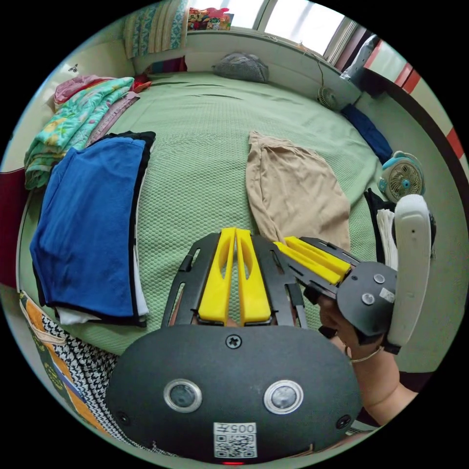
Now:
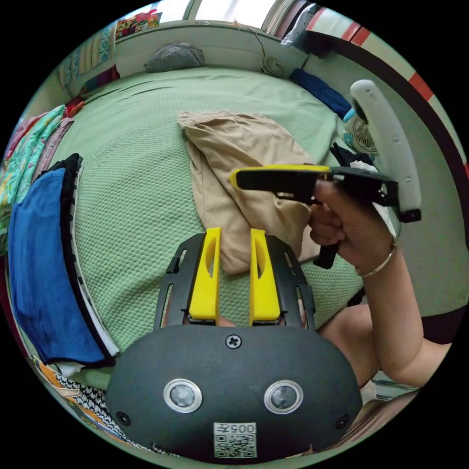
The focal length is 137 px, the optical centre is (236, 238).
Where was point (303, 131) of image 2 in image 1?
[345, 172]
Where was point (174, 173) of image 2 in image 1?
[242, 183]
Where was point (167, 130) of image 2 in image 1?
[238, 143]
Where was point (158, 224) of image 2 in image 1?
[222, 219]
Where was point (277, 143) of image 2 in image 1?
[323, 180]
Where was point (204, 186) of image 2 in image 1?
[264, 201]
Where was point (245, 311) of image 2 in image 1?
hidden
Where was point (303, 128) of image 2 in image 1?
[346, 169]
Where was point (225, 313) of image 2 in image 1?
hidden
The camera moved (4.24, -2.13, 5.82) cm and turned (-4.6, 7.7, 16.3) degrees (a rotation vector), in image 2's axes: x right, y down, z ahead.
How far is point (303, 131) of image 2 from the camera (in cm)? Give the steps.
Same point in image 1: (345, 172)
Lens distortion: too large to triangulate
Estimated depth ≈ 32.5 cm
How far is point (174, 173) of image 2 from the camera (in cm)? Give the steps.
Same point in image 1: (242, 183)
Lens distortion: too large to triangulate
Estimated depth ≈ 18.9 cm
